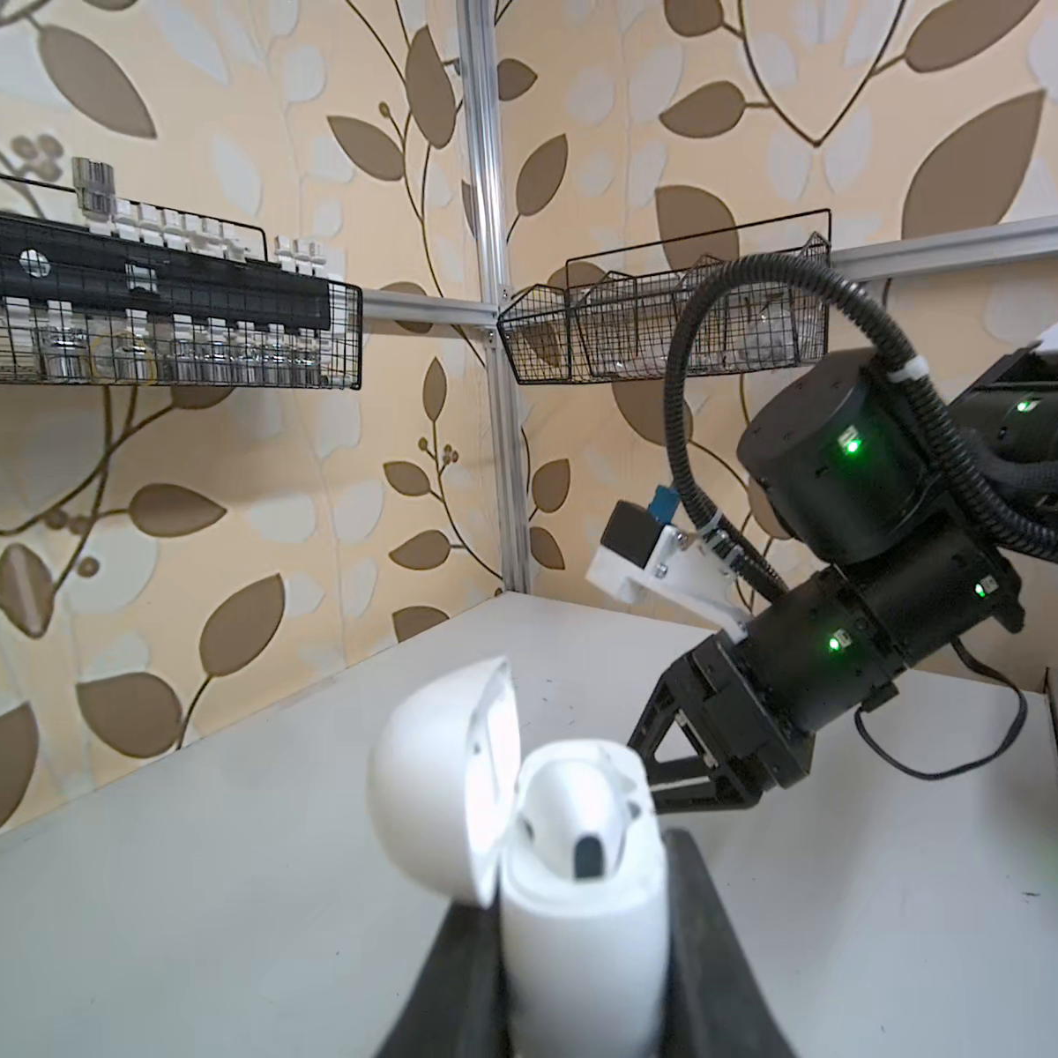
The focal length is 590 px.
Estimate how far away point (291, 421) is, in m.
0.67
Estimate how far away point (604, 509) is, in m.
0.90
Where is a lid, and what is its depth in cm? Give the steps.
Pixel: (445, 755)
Endpoints: (368, 764), (514, 785)
Apparent size = √((514 - 368)² + (785 - 764)²) = 148 px
True size ≈ 2.0 cm
Distance from the camera = focal length · true size / apparent size = 590 · 2.0 / 148 = 8.0 cm
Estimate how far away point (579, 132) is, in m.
0.80
